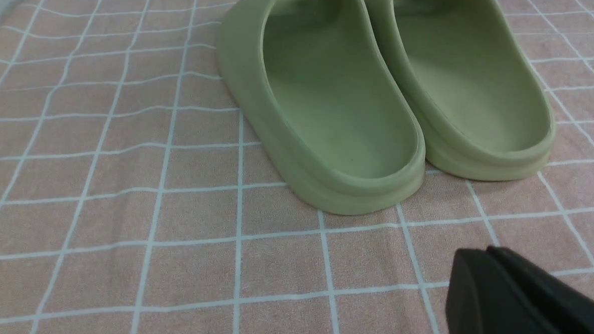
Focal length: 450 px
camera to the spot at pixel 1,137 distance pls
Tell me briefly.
The camera is 12.9 inches from the spot at pixel 1,137.
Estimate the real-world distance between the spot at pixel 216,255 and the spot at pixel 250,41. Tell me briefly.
Straight line: 5.8 inches.
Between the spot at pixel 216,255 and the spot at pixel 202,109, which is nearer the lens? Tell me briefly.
The spot at pixel 216,255 is nearer.
